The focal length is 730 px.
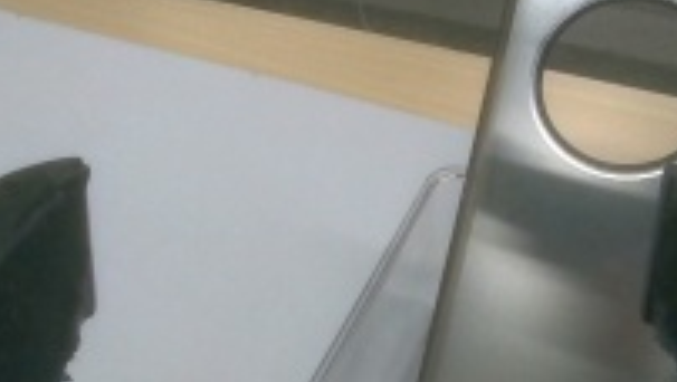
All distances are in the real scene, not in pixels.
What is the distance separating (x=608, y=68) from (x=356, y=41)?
47.80 inches

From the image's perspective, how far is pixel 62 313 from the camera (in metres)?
0.084

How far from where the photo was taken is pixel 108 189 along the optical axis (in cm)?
35.9

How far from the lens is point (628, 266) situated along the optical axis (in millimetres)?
222

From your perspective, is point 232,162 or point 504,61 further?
point 232,162

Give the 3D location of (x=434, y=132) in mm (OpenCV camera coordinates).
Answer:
(49, -31, 379)

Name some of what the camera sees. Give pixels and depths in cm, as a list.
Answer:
- case [591,263]: 22.5 cm

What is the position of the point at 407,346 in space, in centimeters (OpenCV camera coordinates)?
(2.6, 5.9, 28.3)

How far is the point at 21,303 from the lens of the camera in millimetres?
75

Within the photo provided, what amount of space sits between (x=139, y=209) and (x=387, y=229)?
11.9cm

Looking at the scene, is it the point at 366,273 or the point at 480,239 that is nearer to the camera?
the point at 480,239

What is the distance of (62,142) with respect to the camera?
388mm

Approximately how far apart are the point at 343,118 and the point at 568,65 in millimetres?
1290

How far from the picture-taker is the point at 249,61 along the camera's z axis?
47.1cm

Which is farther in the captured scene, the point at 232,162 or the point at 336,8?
the point at 336,8

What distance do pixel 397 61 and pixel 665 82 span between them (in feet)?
4.037

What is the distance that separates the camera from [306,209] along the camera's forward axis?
1.121 feet

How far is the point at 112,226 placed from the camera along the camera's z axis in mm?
340
